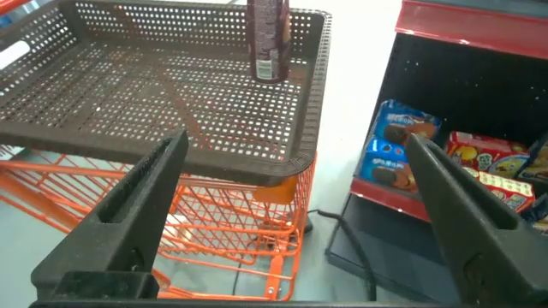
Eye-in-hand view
how far between the surface at (193, 127) and the surface at (445, 140)
Reply in plain English.
roughly 61 centimetres
Relative to the camera, is the surface at (503, 192) nearer than the surface at (193, 127)? (Y/N)
N.
Give the depth of the surface at (451, 148) relative to the camera. Reply in plain English.
It's 65 centimetres away.
Check: the surface at (445, 140) nearer than 30 centimetres to camera? (Y/N)
N.
Q: distance between the surface at (503, 192) and the surface at (451, 148)? Reply in plain English.
Estimated: 14 centimetres.
